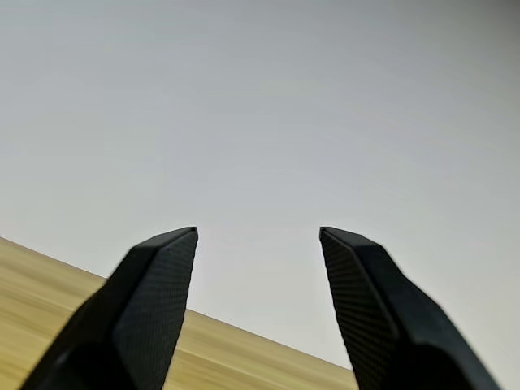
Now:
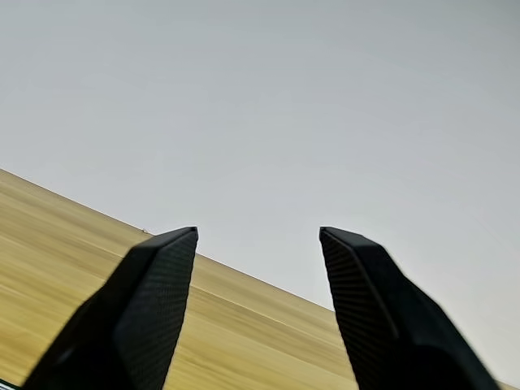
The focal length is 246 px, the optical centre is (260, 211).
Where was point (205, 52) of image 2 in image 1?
[171, 109]
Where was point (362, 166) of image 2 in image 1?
[324, 210]
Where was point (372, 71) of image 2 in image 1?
[325, 127]
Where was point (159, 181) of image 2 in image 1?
[122, 231]
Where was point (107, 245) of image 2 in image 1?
[58, 305]
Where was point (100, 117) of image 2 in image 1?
[62, 169]
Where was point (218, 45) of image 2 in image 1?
[184, 103]
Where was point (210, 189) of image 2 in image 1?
hidden
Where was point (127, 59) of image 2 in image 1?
[94, 115]
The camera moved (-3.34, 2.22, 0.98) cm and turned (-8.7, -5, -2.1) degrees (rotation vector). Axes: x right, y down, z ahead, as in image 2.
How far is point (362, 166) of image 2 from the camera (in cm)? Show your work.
Same point in image 1: (324, 210)
Lens distortion: small
Without the rotation = (324, 210) rotated by (8.7, 5, 2.1) degrees = (349, 175)
Parallax in x = 349 − 362 = -13 px
Pixels from centre = 349 − 260 = 89 px
Depth = (focal length × move right − pixels from centre × move ahead) / parallax = (246 × (-3.34) − 89 × 0.98) / (-13) = (-821.64 − 87.22) / (-13) = -908.86 / (-13) = 69.9 cm
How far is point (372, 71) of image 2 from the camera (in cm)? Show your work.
Same point in image 1: (325, 127)
Lens distortion: small
Without the rotation = (325, 127) rotated by (8.7, 5, 2.1) degrees = (358, 83)
Parallax in x = 358 − 372 = -14 px
Pixels from centre = 358 − 260 = 98 px
Depth = (focal length × move right − pixels from centre × move ahead) / parallax = (246 × (-3.34) − 98 × 0.98) / (-14) = (-821.64 − 96.04) / (-14) = -917.68 / (-14) = 65.5 cm
